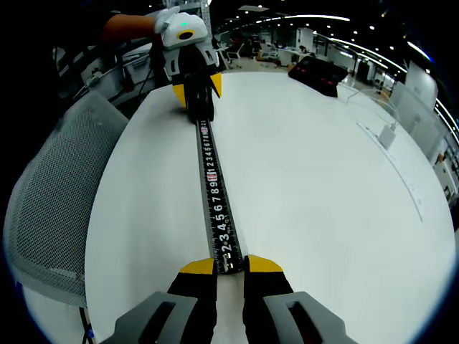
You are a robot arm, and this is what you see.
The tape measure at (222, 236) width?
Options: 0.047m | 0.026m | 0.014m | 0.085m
0.026m
